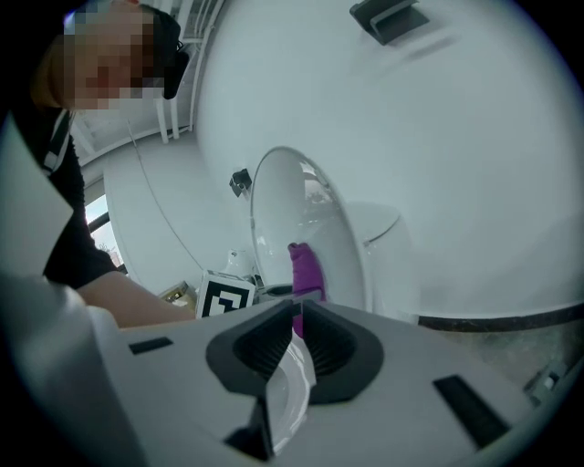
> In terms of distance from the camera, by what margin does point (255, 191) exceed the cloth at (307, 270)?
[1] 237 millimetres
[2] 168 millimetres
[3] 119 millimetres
3
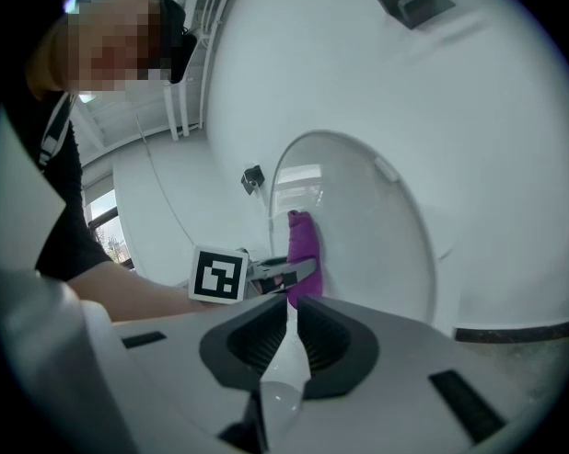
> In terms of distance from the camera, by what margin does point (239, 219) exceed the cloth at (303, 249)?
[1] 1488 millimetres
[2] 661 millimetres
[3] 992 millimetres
1
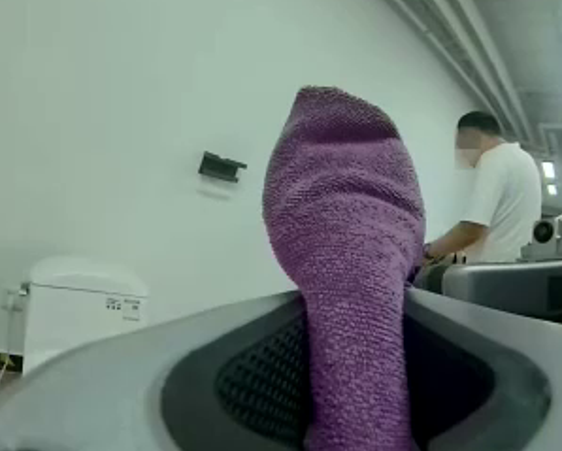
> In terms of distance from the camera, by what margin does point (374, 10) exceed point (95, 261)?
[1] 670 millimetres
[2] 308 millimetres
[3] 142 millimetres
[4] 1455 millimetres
2
